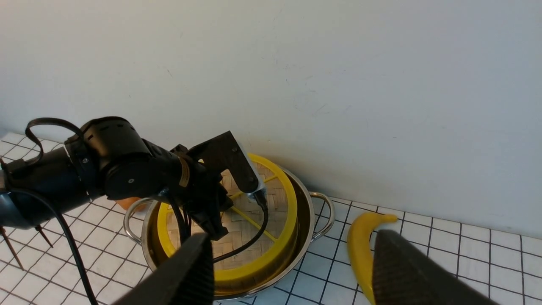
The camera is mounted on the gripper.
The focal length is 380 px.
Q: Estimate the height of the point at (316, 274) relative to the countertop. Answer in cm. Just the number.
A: 0.0
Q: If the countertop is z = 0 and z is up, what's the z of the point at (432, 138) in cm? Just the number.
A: 17.9
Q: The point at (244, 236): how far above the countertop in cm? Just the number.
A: 9.4
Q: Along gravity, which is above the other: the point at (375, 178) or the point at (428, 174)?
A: point at (428, 174)
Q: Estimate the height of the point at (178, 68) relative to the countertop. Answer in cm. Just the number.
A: 24.0
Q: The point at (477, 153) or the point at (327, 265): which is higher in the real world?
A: point at (477, 153)
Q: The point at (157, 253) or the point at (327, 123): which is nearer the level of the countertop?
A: point at (157, 253)
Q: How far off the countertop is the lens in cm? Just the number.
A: 57.9
